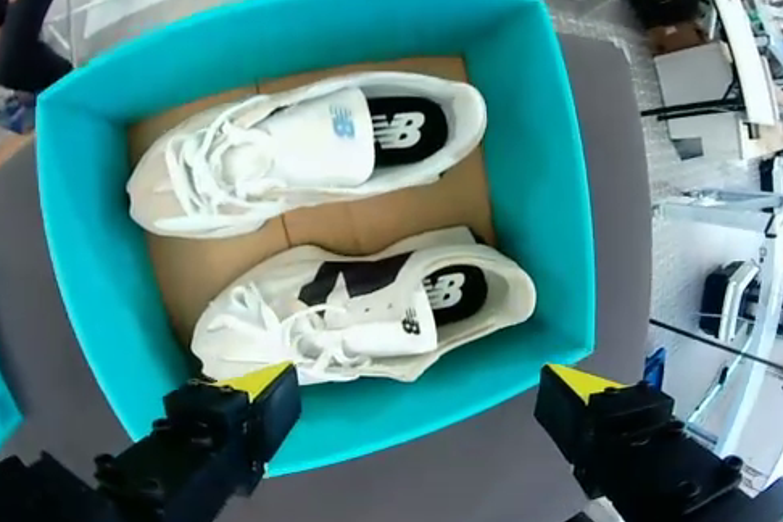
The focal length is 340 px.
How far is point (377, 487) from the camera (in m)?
0.37
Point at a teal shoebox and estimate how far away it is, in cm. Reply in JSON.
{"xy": [292, 33], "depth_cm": 19.0}
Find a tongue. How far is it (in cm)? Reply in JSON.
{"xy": [324, 134], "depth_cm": 20.1}
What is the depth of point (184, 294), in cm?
26.5
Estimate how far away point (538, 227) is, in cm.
28.6
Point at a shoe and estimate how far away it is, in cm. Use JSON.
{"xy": [382, 314], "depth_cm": 23.1}
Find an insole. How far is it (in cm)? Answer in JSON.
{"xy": [410, 126], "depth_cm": 26.9}
